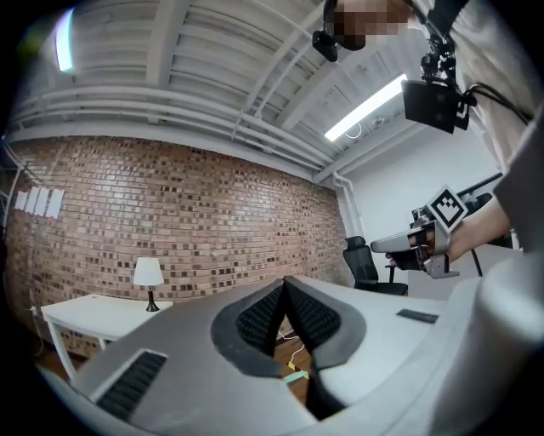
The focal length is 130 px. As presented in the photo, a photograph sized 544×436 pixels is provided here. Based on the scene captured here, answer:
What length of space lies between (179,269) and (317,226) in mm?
1893

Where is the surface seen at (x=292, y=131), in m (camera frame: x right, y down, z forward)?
(0.270, -1.330, 1.831)

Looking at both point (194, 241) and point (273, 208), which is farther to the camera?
point (273, 208)

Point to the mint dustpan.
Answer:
[295, 375]

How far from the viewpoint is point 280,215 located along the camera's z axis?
1655mm

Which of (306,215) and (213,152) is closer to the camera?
(213,152)

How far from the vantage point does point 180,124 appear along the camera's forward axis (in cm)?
118.3

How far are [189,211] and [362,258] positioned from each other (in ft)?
6.702

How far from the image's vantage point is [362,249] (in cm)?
149.1

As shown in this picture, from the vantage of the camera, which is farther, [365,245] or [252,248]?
[365,245]

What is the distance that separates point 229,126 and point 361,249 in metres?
2.213

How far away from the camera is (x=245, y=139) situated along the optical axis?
142.1cm

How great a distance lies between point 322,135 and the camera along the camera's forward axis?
1.927 meters

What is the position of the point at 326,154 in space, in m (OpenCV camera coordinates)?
(1.051, -1.241, 2.402)

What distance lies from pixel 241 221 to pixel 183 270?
2.382 feet

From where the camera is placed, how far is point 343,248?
2.297 metres

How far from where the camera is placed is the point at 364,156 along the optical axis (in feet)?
5.764

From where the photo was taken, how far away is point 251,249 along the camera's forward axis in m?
1.295
